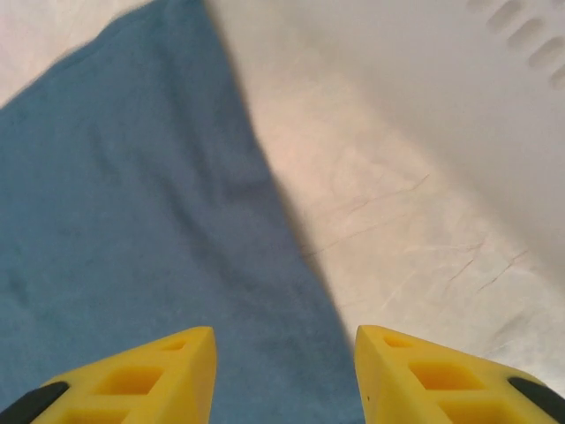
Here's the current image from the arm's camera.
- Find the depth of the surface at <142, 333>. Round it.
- 20 cm
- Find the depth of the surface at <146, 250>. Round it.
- 19 cm
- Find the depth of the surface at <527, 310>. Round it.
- 14 cm
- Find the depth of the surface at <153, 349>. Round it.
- 8 cm
